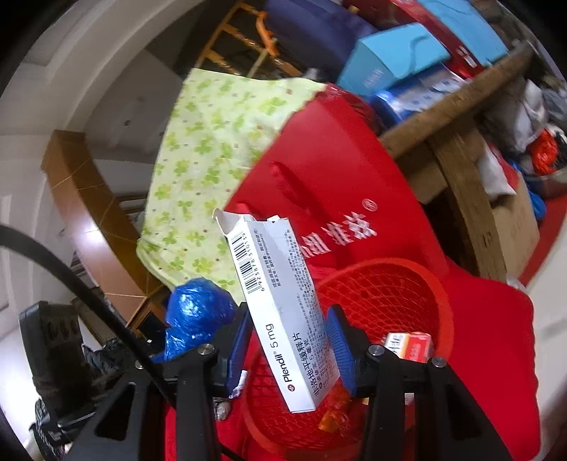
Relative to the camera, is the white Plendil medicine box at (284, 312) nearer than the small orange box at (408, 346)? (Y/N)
Y
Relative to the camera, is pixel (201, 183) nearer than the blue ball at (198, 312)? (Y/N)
N
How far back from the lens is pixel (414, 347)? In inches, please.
6.6 in
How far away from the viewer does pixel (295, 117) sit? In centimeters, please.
22.2 cm
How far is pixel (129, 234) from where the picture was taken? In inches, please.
52.0 in
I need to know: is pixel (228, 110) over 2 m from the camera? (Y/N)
N
